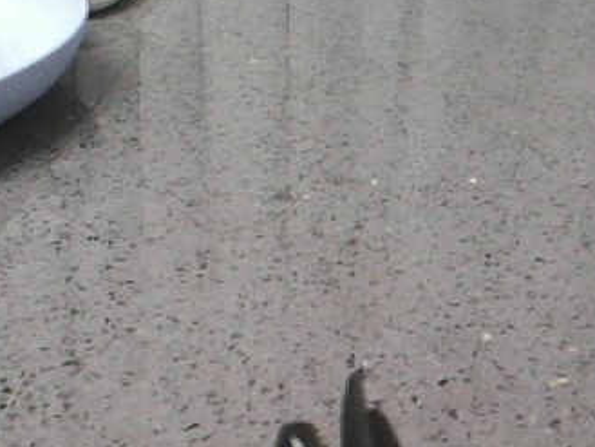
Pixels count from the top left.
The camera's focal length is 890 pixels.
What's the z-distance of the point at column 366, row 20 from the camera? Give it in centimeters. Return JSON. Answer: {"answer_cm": 45.6}
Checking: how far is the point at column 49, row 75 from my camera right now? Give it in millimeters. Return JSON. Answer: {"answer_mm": 329}
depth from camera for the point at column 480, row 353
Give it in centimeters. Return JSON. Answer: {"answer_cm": 22.8}
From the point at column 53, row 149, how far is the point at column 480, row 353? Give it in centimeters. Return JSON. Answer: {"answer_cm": 18.0}
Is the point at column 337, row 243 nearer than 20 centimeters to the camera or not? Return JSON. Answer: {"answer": false}
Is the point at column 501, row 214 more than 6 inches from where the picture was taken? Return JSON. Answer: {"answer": true}
